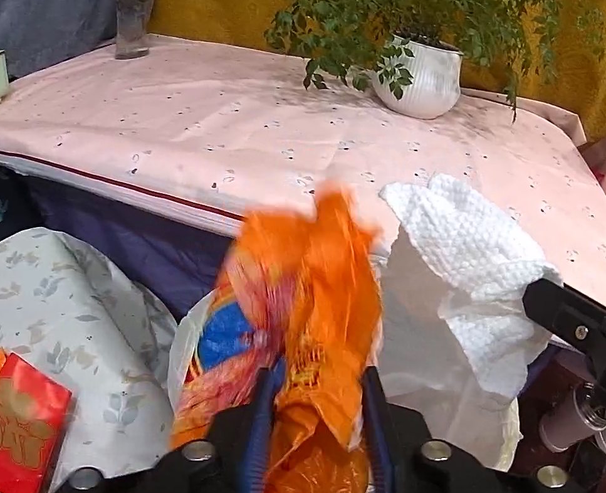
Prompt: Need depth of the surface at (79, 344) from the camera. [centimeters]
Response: 25.7

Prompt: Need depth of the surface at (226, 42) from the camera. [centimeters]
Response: 98.3

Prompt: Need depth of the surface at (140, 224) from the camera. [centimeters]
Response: 63.0

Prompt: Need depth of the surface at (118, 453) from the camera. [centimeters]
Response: 19.7

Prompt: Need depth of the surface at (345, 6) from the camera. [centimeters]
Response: 49.8

